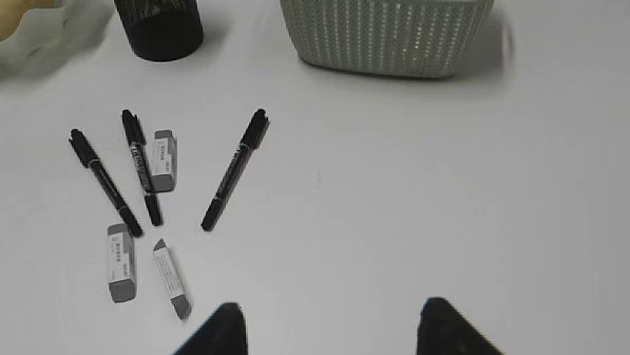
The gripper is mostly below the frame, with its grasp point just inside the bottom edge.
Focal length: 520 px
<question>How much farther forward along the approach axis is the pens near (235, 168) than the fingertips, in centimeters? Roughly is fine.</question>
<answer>31 cm</answer>
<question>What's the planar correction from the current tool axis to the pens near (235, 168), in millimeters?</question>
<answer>76 mm to the left; 54 mm down</answer>
